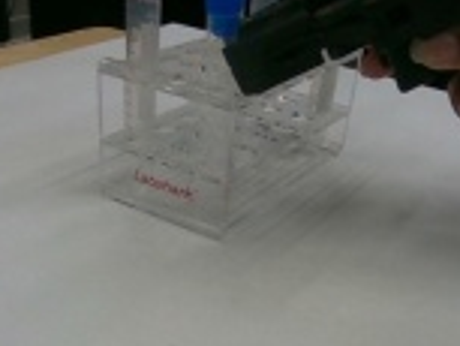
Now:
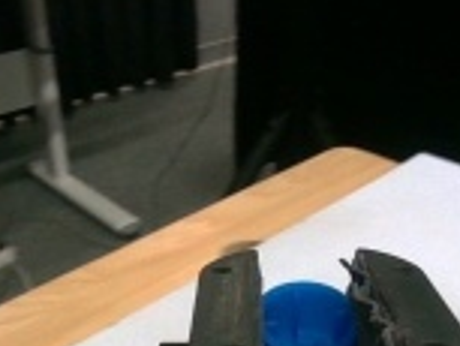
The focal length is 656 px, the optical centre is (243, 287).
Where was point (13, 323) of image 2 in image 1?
out of view
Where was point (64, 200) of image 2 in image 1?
out of view
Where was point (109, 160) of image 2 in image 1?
out of view
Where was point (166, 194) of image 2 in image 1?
out of view
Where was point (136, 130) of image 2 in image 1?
out of view
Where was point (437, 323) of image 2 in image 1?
on the gripper
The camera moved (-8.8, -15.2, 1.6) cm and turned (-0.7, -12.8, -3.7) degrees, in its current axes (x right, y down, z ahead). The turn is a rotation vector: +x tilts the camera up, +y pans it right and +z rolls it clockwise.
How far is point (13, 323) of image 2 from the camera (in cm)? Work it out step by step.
Match in image 1: out of view, so can't triangulate
Estimated depth ≈ 46.9 cm
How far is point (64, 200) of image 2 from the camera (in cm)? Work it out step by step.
Match in image 1: out of view, so can't triangulate
Estimated depth ≈ 185.3 cm
